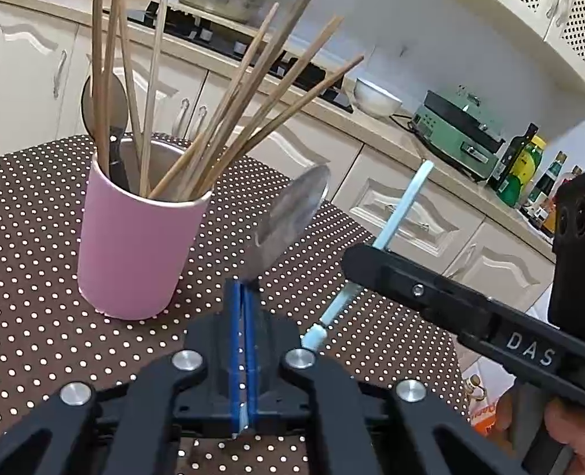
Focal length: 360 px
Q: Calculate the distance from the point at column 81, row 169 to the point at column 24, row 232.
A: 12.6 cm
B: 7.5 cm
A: A
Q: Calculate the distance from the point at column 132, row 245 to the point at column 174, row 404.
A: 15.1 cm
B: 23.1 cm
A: A
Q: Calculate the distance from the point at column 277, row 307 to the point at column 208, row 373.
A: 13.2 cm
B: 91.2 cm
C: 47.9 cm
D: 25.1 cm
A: D
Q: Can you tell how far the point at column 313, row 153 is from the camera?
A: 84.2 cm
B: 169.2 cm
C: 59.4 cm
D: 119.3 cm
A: A
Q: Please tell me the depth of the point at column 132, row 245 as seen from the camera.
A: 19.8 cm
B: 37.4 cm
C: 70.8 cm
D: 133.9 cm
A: A
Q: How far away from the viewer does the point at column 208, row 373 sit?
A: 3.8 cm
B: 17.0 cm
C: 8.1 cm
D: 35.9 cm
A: C
